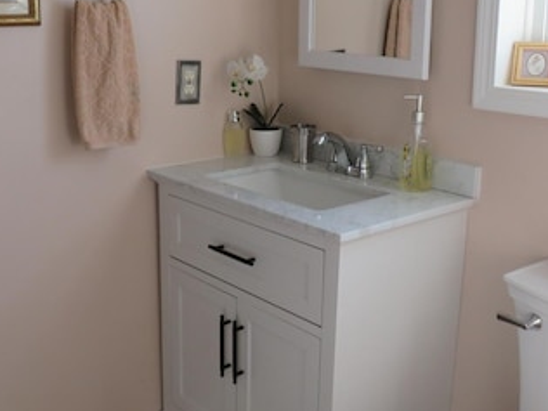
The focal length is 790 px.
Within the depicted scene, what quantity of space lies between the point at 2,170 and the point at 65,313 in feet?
1.54

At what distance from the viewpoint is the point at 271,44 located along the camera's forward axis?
2.59 meters

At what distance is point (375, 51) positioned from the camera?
225cm

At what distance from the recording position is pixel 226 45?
2.47m

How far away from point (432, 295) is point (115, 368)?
1.00 metres

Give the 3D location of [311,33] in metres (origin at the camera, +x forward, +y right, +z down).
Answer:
(2.43, 0.11, -0.53)

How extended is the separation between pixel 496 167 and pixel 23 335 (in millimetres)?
1371

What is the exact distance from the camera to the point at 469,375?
221cm

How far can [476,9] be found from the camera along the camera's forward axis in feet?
6.61

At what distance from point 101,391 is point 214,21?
1.19m

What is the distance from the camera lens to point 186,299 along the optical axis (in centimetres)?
237

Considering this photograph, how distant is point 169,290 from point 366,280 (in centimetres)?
76

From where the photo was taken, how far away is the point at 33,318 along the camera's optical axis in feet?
7.29

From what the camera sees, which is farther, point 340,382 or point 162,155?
point 162,155

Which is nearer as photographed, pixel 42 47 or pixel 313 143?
pixel 42 47

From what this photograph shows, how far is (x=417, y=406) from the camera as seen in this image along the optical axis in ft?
7.12

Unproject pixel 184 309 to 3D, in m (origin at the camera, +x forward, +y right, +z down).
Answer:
(2.38, -0.27, 0.31)

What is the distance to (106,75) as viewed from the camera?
216 cm

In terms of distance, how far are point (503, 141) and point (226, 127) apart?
89 cm

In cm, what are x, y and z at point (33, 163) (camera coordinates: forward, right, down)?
(213, -66, -11)
